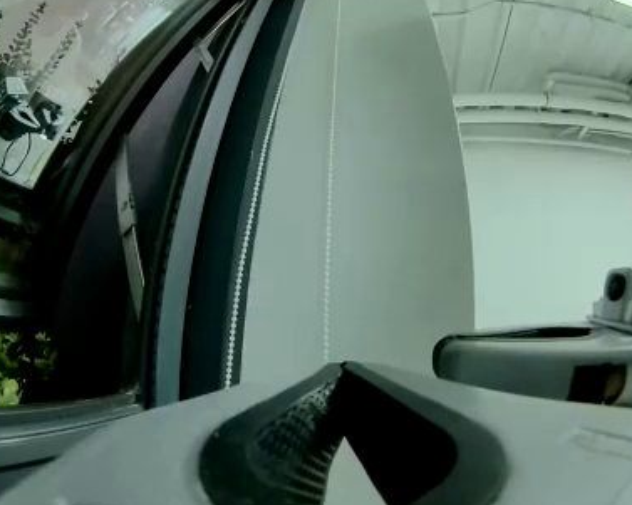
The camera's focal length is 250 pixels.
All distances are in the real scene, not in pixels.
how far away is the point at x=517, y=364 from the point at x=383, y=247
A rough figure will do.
~159 millimeters.

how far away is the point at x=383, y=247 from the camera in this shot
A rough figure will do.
~232 millimeters.

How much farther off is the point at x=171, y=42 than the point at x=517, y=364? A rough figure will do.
~246 millimeters.

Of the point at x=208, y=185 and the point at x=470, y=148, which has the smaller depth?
The point at x=208, y=185.

